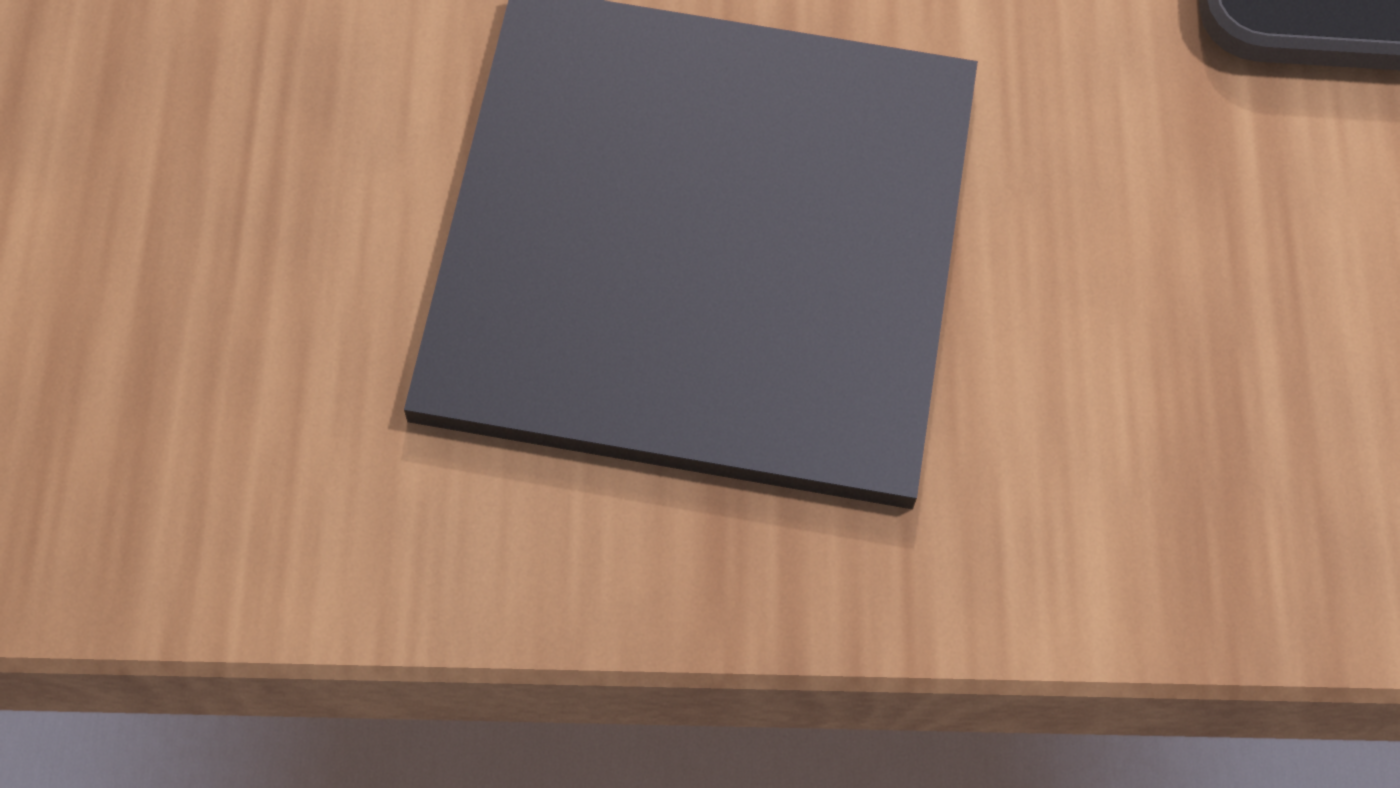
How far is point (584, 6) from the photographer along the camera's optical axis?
1.240ft

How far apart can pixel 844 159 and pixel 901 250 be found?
0.068ft

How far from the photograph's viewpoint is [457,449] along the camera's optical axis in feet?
1.140

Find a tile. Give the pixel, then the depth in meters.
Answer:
(701,248), 0.358 meters

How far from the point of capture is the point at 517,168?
36.4 cm

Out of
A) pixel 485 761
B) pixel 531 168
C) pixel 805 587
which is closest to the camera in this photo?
pixel 805 587

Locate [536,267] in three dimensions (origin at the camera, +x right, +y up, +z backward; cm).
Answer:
(-2.9, 2.2, -35.6)

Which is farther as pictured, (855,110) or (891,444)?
(855,110)

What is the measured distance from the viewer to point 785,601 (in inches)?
13.31

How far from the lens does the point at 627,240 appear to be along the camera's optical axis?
358 mm

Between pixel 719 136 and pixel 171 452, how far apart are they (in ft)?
0.367

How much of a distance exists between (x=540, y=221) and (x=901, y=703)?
0.105m

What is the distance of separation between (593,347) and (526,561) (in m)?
0.039

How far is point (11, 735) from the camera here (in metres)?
1.194

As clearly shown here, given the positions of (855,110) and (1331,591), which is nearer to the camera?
(1331,591)

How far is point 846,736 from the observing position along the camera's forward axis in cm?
120.8

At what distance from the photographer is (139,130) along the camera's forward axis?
37.1 centimetres

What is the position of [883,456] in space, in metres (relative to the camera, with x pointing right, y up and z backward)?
(0.031, -0.011, -0.343)
